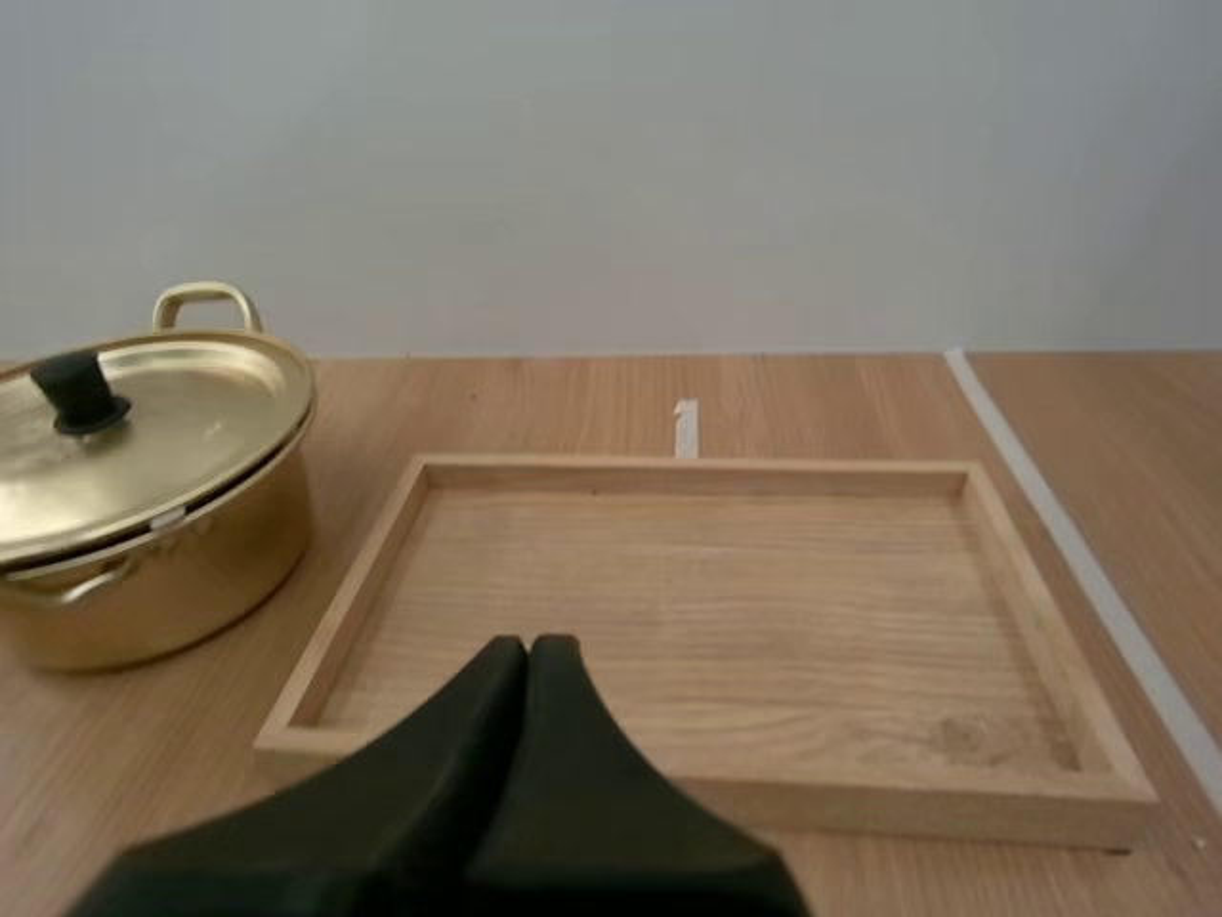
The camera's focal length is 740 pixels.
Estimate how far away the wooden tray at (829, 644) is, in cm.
25.4
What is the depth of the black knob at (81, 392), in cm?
27.1
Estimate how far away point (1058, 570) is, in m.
0.301
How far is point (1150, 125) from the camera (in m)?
0.375
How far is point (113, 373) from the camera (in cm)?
34.4
